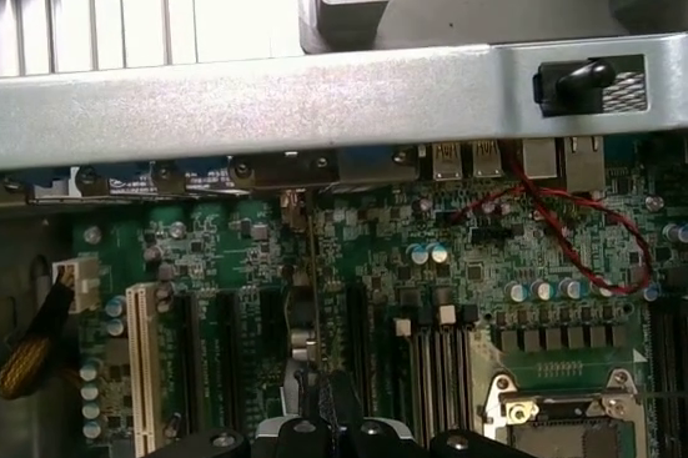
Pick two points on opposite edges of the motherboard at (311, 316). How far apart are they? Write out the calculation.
Physical size ~ 28.0 cm
Endpoints: (79, 316), (669, 316)
Size in the image = 669 - 79 = 590 px
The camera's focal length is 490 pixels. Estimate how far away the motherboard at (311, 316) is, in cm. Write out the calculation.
Distance = focal length * physical size / size in the image = 490 * 28.0 / 590 = 23.3 cm
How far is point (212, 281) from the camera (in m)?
0.24
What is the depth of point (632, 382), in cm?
23.2
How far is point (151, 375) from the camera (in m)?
0.23
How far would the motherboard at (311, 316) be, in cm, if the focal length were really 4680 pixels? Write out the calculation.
Distance = focal length * physical size / size in the image = 4680 * 28.0 / 590 = 222.1 cm
